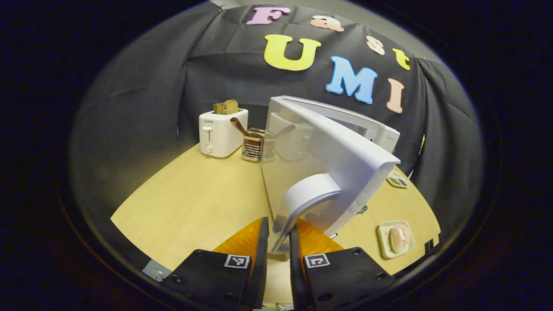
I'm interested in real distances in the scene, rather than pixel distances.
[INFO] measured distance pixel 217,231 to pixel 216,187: 15.6 cm
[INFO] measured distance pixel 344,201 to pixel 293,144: 12.4 cm
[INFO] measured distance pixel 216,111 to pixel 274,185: 39.4 cm
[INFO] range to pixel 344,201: 9.6 cm
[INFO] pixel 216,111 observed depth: 46.4 cm
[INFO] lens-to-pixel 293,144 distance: 19.9 cm
